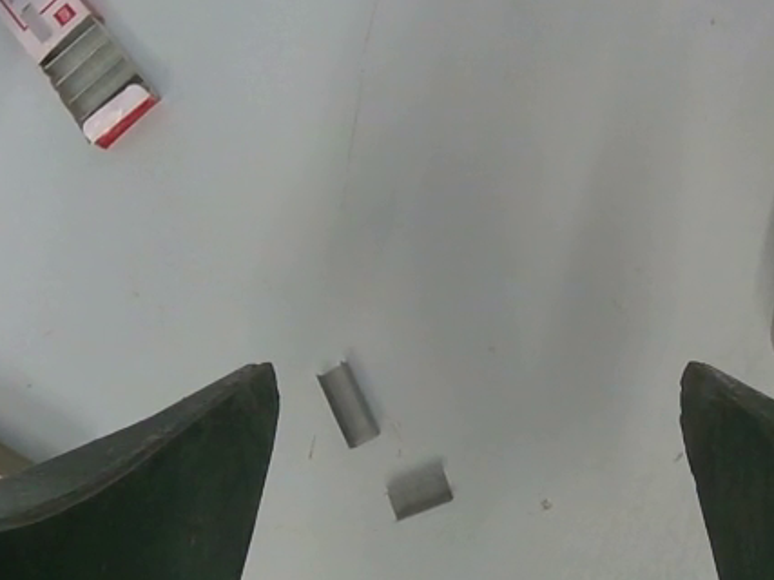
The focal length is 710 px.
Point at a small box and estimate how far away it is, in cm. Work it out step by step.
Position in the image: (51, 20)
Edge pixels: (38, 64), (99, 18)
Size in pixels = √((99 - 38)² + (64 - 18)²) = 76 px
Actual size ≈ 4.0 cm
Distance = focal length · actual size / size in pixels = 710 · 4.0 / 76 = 37.4 cm
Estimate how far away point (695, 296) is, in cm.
29.0
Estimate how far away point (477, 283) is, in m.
0.308
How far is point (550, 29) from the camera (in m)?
0.320
